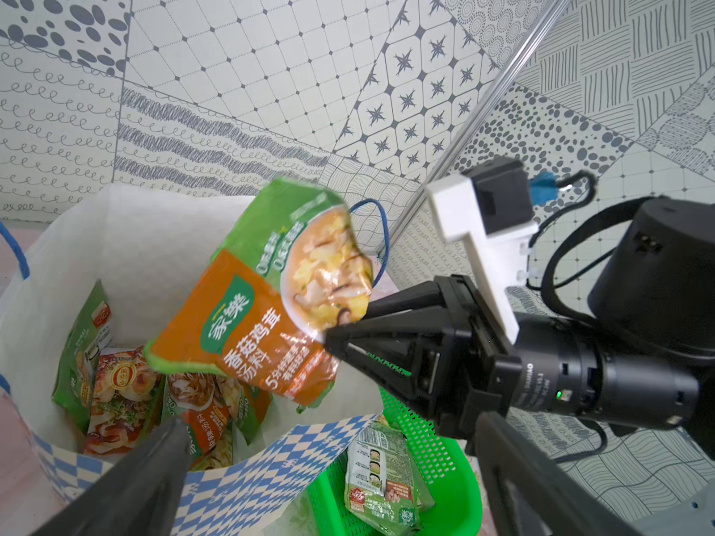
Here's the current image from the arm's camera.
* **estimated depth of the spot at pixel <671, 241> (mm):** 153
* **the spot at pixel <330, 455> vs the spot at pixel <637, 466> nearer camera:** spot at pixel <330, 455>
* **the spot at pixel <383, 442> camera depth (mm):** 510
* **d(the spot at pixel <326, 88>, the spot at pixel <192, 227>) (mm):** 423
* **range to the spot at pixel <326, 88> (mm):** 601
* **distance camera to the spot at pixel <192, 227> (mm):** 328
